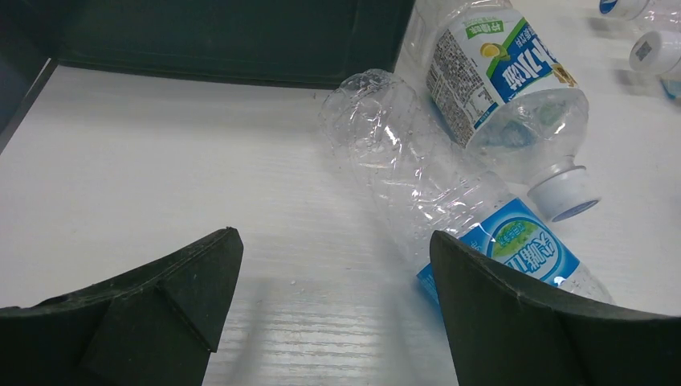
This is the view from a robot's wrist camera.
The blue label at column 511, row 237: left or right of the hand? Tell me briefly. The blue label at column 511, row 237 lies to the gripper's right.
